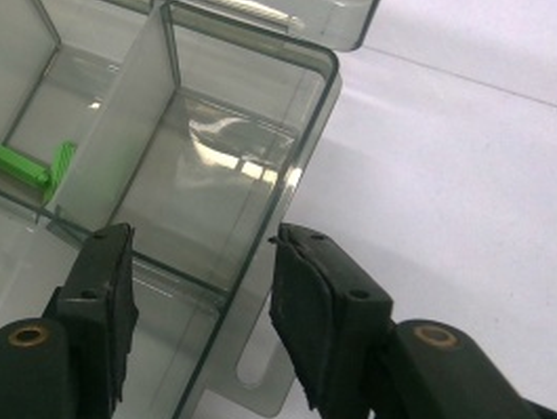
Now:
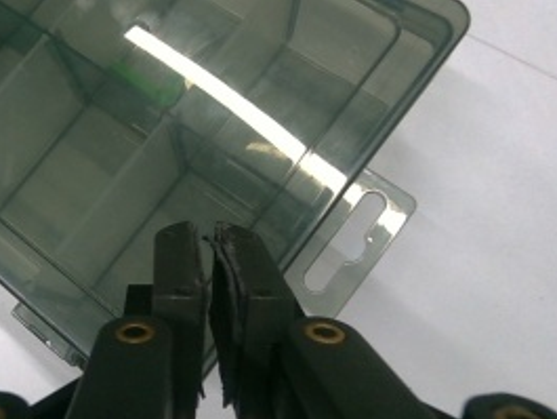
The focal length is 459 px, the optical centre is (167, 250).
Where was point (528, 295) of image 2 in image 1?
[493, 316]
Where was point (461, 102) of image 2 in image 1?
[375, 116]
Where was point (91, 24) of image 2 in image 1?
out of view
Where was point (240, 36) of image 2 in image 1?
[112, 105]
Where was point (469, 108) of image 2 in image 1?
[386, 121]
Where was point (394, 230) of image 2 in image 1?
hidden
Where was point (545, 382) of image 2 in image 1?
hidden
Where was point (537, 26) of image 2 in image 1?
[433, 22]
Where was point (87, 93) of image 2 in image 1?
out of view
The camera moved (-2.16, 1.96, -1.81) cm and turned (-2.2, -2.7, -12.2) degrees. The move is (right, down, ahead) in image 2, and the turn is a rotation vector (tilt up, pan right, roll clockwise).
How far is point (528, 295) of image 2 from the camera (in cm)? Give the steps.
In image 1: (493, 316)
Lens distortion: small
Without the rotation = (493, 316) rotated by (2.2, 2.7, 12.2) degrees = (503, 372)
Parallax in y = 372 - 295 = 77 px
Pixels from centre = 372 - 250 = 122 px
Depth = (focal length * move down - pixels from centre * move ahead) / parallax = (459 * 1.96 - 122 * (-1.81)) / 77 = (899.64 - (-220.82)) / 77 = 1120.46 / 77 = 14.6 cm
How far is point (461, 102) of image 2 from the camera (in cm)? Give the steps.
In image 1: (375, 116)
Lens distortion: small
Without the rotation = (375, 116) rotated by (2.2, 2.7, 12.2) degrees = (430, 144)
Parallax in y = 144 - 102 = 42 px
Pixels from centre = 144 - 250 = -106 px
Depth = (focal length * move down - pixels from centre * move ahead) / parallax = (459 * 1.96 - (-106) * (-1.81)) / 42 = (899.64 - 191.86) / 42 = 707.78 / 42 = 16.9 cm
